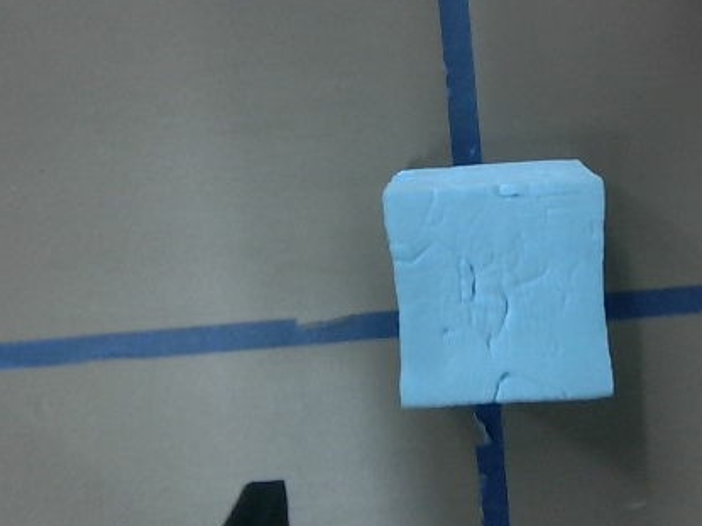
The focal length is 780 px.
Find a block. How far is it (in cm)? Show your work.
Position in the image: (496, 244)
Endpoints: (395, 288), (601, 277)
Size in pixels = √((601 - 395)² + (288 - 277)²) = 206 px
Actual size ≈ 5.5 cm
Distance from the camera = focal length × actual size / size in pixels = 780 × 5.5 / 206 = 20.8 cm
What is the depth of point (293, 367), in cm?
27.6
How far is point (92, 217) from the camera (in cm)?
26.9
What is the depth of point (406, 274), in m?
0.209
